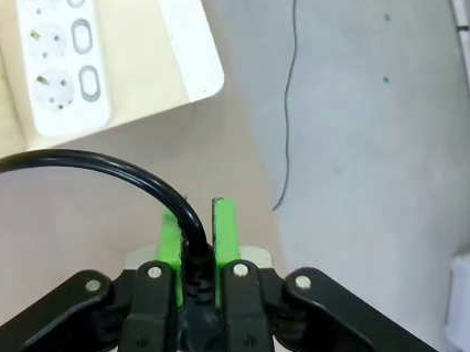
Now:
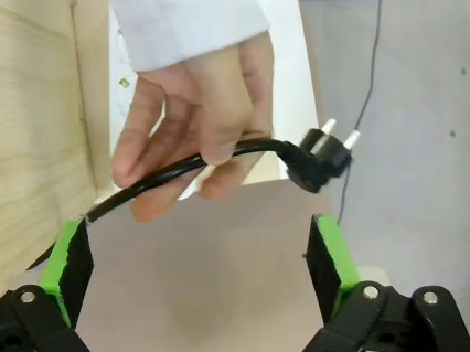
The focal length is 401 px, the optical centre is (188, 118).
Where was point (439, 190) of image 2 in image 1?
[382, 134]
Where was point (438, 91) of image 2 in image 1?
[364, 39]
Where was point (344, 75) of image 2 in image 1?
[269, 38]
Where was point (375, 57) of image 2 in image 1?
[296, 16]
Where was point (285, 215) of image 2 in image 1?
[207, 143]
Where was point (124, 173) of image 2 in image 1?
moved
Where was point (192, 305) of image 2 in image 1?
[137, 247]
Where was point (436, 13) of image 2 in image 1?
out of view
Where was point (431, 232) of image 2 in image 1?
[383, 175]
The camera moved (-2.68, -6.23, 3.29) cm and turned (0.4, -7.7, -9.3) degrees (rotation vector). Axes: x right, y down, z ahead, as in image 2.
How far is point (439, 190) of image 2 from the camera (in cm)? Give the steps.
Same point in image 1: (382, 134)
Lens distortion: too large to triangulate
Depth ≈ 127.5 cm
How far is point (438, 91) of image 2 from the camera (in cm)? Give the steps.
Same point in image 1: (364, 39)
Lens distortion: too large to triangulate
Depth ≈ 126.8 cm
